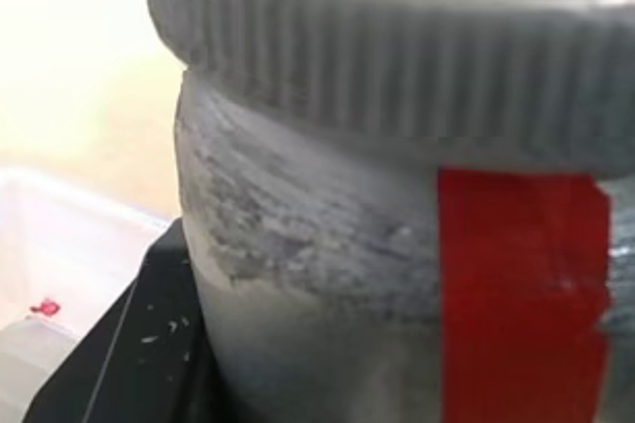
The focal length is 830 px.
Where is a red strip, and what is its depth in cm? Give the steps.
Pixel: (526, 241)
Edge pixels: (444, 418), (593, 420)
Size in pixels = √((593 - 444)² + (420 - 418)²) = 149 px
True size ≈ 1.0 cm
Depth = focal length × true size / size in pixels = 830 × 1.0 / 149 = 5.6 cm
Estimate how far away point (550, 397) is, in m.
0.055
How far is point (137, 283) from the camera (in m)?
0.072
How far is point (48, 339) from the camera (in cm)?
27.2
